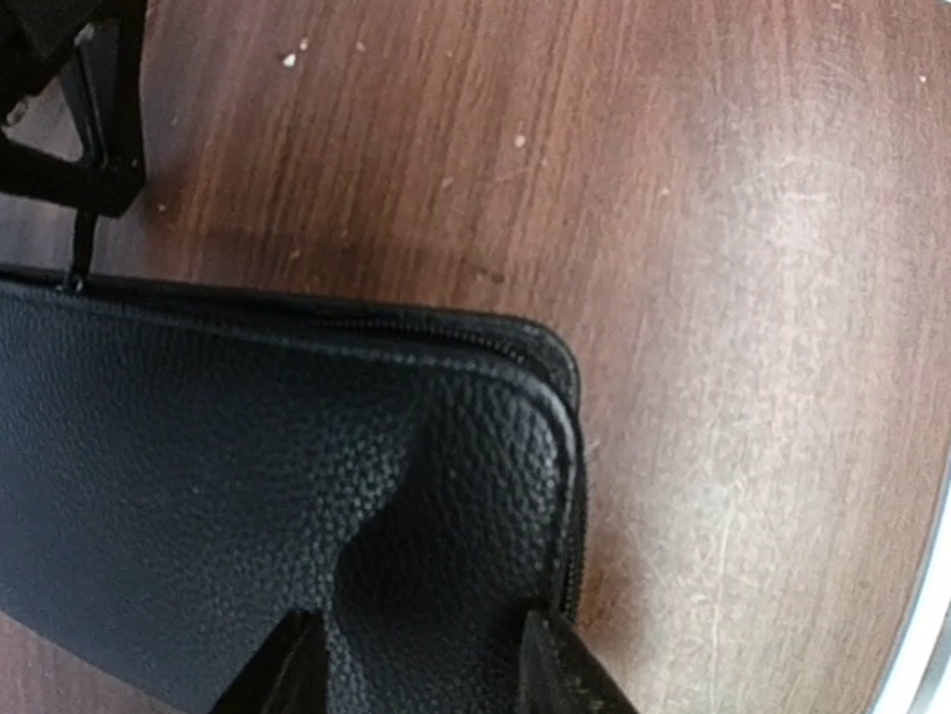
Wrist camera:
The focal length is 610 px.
The arm brings its fingertips to the zipper at (421, 332) by translating the gripper 1 millimeter left, 37 millimeters up and 42 millimeters forward.
Looking down the gripper's axis, the fingertips are behind the black grained-leather zip case at (187, 472) by 27 millimeters.
Compared with the fingertips, the black grained-leather zip case at (187, 472) sits off to the side by 47 millimeters left.
To be aimed dead at the black grained-leather zip case at (187, 472), I should move in my camera view up.
